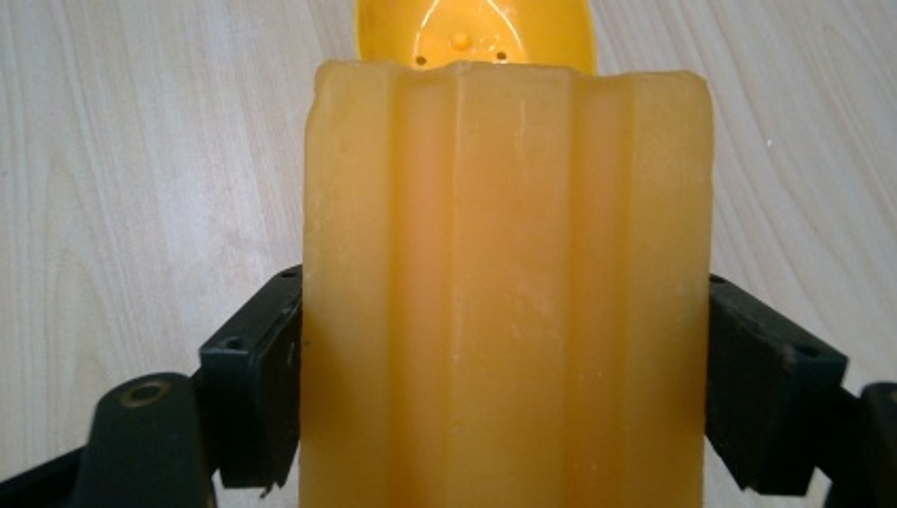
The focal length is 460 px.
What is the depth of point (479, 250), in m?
0.071
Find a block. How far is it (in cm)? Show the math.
Position in the image: (508, 191)
Edges: (302, 284), (706, 288)
Span in the image = √((706 - 302)² + (288 - 284)²) = 404 px
Physical span ≈ 6.6 cm
Distance = focal length · physical span / span in the image = 460 · 6.6 / 404 = 7.5 cm
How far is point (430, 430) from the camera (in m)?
0.073
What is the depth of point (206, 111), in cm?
19.9
